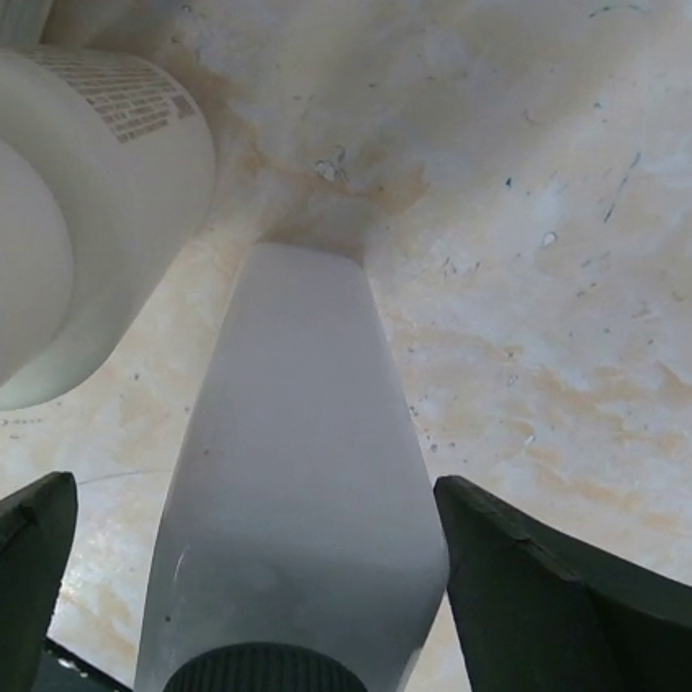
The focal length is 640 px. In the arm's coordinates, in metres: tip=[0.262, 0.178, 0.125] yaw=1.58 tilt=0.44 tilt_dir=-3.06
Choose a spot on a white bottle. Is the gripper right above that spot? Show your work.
White bottle: pixel (296, 481)
Going straight down, the gripper lands at: (268, 320)
Gap right in the picture ≈ 0.009 m
Gap up in the picture ≈ 0.025 m, after correcting for the viewing angle (in raw pixels, the point is below the landing spot)
Picture right, in the arm's axes = (cos(yaw), sin(yaw)) = (cos(1.58), sin(1.58)) = (-0.009, 1.000)
Picture up, in the arm's axes = (-sin(yaw), cos(yaw)) = (-1.000, -0.009)
Move = gap right × picture right + gap up × picture up = 0.009 × (-0.009, 1.000) + 0.025 × (-1.000, -0.009) = (-0.025, 0.009) m
Goal = tip + move = (0.262, 0.178) + (-0.025, 0.009) = (0.237, 0.187) m
Distance to move = √((-0.025)² + 0.009²) = 0.027 m
Lined up (within 0.02 m)? 0.027 ≥ 0.02, so no
